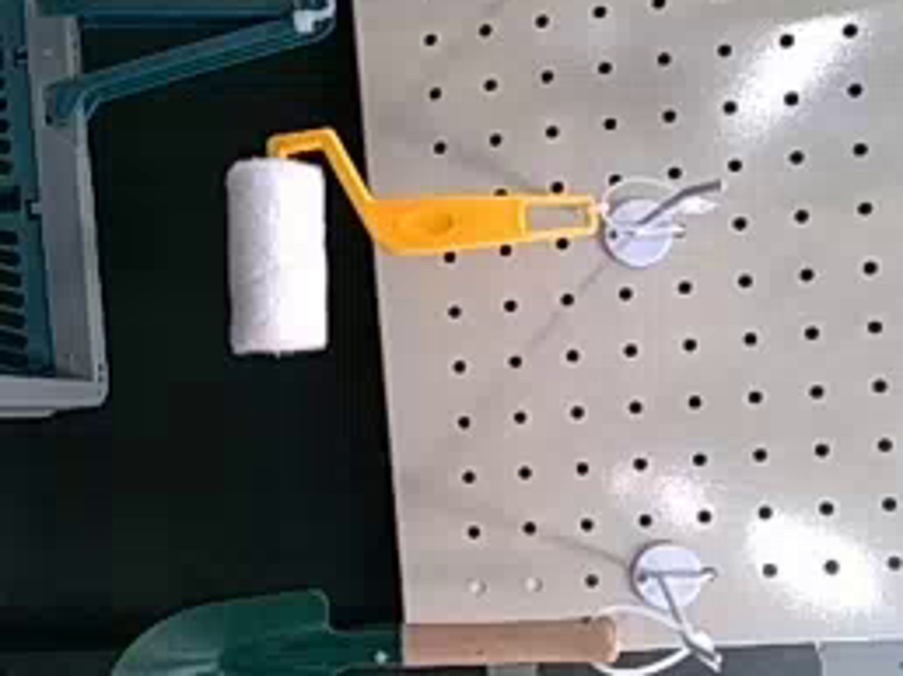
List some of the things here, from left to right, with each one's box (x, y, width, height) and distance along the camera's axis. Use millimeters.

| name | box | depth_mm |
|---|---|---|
| white paint roller | [228, 158, 101, 196] | 317 |
| white round hook | [602, 200, 74, 70] | 380 |
| white round hook | [630, 543, 80, 70] | 380 |

